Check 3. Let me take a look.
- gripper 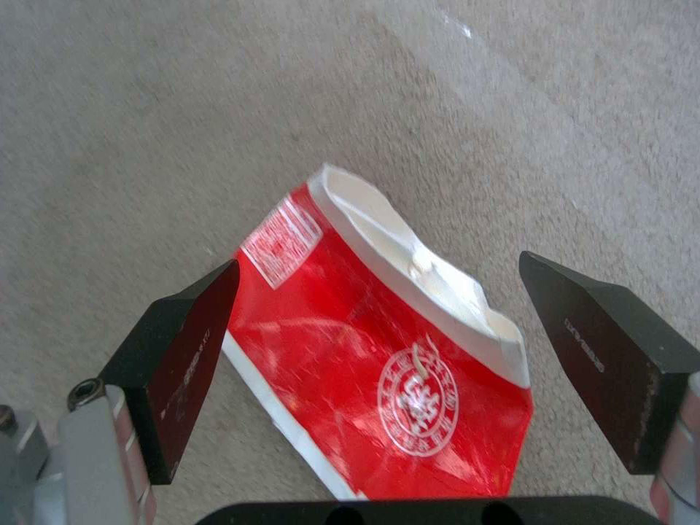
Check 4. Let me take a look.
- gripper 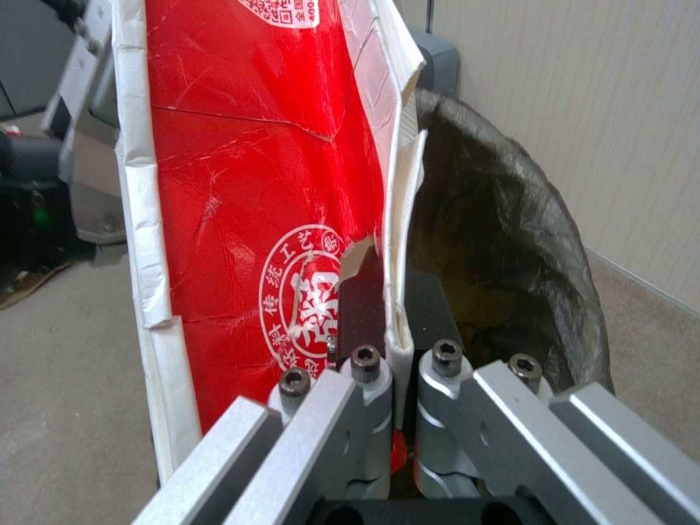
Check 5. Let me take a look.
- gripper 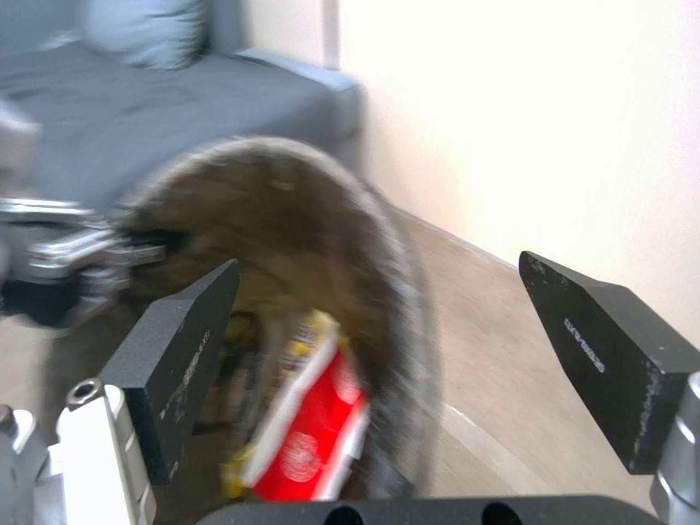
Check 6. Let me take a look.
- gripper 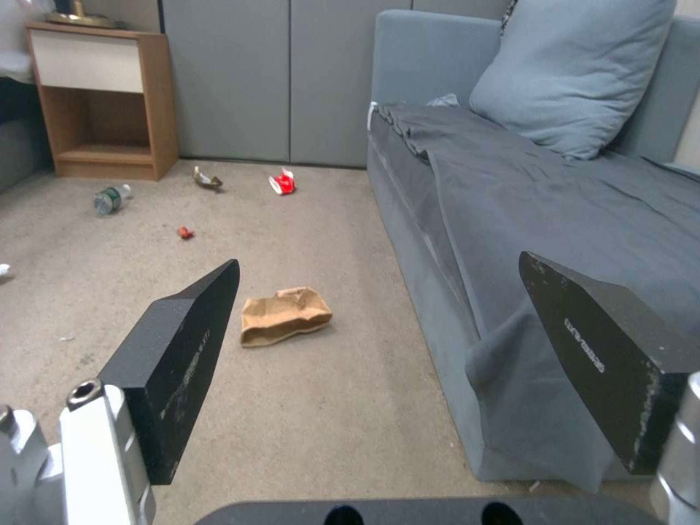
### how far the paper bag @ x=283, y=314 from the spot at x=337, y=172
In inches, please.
Estimated: 39.2 inches.

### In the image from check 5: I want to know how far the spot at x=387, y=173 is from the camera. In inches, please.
Its depth is about 43.8 inches.

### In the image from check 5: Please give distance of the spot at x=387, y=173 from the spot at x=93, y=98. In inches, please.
31.8 inches

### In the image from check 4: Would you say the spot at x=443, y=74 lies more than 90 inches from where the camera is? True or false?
False

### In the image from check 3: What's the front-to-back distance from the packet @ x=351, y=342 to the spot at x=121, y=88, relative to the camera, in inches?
Around 2.5 inches, I think.

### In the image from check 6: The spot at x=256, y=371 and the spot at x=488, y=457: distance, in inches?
I get 18.2 inches.

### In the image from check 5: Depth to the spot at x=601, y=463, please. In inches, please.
24.0 inches.

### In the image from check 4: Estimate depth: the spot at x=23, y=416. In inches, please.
Looks like 25.2 inches.

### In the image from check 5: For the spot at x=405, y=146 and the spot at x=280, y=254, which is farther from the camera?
The spot at x=405, y=146 is the farther one.

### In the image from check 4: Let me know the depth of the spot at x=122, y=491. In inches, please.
It's 21.8 inches away.

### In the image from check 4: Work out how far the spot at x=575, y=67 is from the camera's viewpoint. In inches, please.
It's 30.4 inches away.

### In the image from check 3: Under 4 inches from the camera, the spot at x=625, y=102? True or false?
False

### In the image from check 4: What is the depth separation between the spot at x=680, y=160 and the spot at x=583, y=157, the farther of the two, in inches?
Roughly 5.4 inches farther from the camera.

